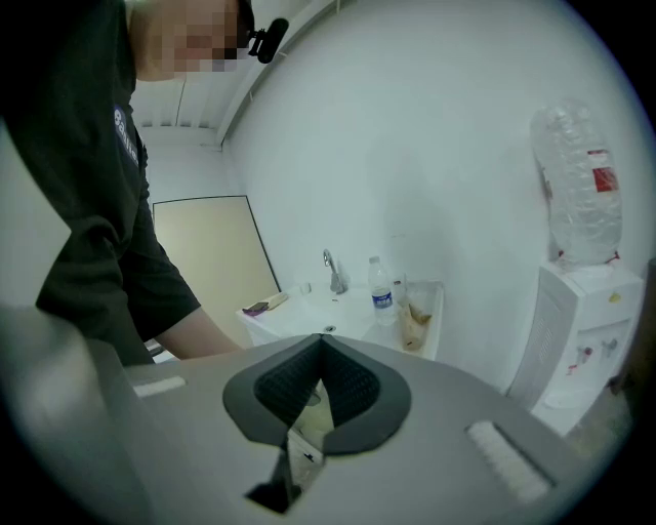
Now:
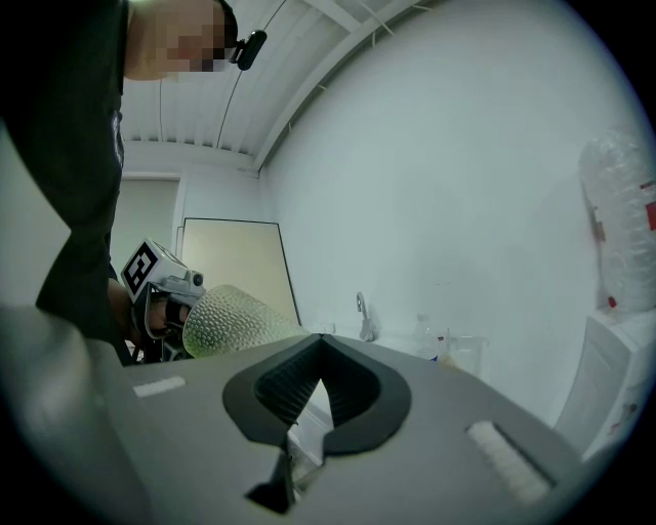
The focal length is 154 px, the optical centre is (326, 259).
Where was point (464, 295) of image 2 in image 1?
[417, 244]
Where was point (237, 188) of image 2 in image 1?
[200, 164]
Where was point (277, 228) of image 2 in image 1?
[246, 200]
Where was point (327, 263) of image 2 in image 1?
[296, 227]
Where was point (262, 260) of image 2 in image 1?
[235, 234]
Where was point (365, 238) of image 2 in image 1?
[328, 200]
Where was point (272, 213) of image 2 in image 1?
[239, 186]
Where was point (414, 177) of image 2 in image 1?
[370, 140]
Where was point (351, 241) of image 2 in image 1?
[316, 204]
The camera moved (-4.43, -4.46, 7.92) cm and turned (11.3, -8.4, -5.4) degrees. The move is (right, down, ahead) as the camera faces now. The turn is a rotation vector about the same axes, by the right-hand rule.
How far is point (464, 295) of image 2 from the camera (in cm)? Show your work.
Match in image 1: (417, 244)
Lens distortion: too large to triangulate
Estimated depth ≈ 45.8 cm
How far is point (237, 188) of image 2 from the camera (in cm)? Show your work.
Match in image 1: (200, 164)
Lens distortion: too large to triangulate
Estimated depth ≈ 171.7 cm
